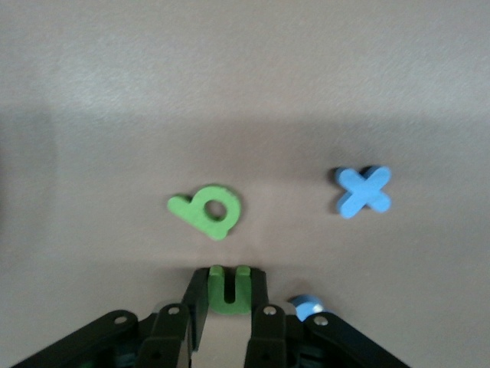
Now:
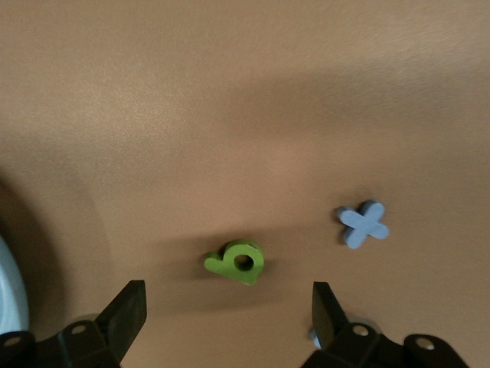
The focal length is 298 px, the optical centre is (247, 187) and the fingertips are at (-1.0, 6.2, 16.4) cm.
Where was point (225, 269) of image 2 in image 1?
[192, 214]
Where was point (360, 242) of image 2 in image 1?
[356, 212]
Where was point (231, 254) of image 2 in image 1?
[202, 198]
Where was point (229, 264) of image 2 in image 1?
[197, 209]
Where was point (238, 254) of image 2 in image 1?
[210, 199]
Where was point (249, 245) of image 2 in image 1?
[226, 191]
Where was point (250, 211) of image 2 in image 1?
[235, 154]
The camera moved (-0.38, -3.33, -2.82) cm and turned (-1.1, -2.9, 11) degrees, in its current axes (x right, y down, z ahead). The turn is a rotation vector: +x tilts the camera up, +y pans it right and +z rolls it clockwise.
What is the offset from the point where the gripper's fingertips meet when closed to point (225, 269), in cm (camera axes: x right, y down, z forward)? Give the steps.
In image 1: (192, 214)
Lens distortion: small
Without the rotation = (192, 214) rotated by (1.1, 2.9, -11) degrees = (213, 217)
Shift in y = 217 − 269 = -52 px
Pixels from centre = 217 − 187 = 30 px
Depth = (focal length × move down − pixels from centre × move ahead) ÷ shift = (298 × (-3.33) − 30 × (-2.82)) ÷ (-52) = (-992.34 − (-84.6)) ÷ (-52) = -907.74 ÷ (-52) = 17.5 cm
Right of the camera = (x − centre x) × depth ÷ focal length = (225 − 247) × 17.5 ÷ 298 = -1.3 cm
Down from the camera = (y − centre y) × depth ÷ focal length = (269 − 187) × 17.5 ÷ 298 = 4.8 cm
Offset = (right, down, depth) − fingertips = (-1.3, 4.8, 17.5) − (-1.0, 6.2, 16.4) = (-0.3, -1.4, 1.1) cm
Would the fingertips close on that exact spot? maybe
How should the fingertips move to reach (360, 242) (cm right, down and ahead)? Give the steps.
In image 1: (356, 212)
Lens distortion: small
Without the rotation = (356, 212) rotated by (1.1, 2.9, -11) degrees = (376, 184)
Shift in y = 184 − 242 = -58 px
Pixels from centre = 184 − 187 = -3 px
Depth = (focal length × move down − pixels from centre × move ahead) ÷ shift = (298 × (-3.33) − (-3) × (-2.82)) ÷ (-58) = (-992.34 − 8.46) ÷ (-58) = -1000.8 ÷ (-58) = 17.3 cm
Right of the camera = (x − centre x) × depth ÷ focal length = (360 − 247) × 17.3 ÷ 298 = 6.6 cm
Down from the camera = (y − centre y) × depth ÷ focal length = (242 − 187) × 17.3 ÷ 298 = 3.2 cm
Offset = (right, down, depth) − fingertips = (6.6, 3.2, 17.3) − (-1.0, 6.2, 16.4) = (7.6, -3.0, 0.9) cm
Would the fingertips close on that exact spot? no
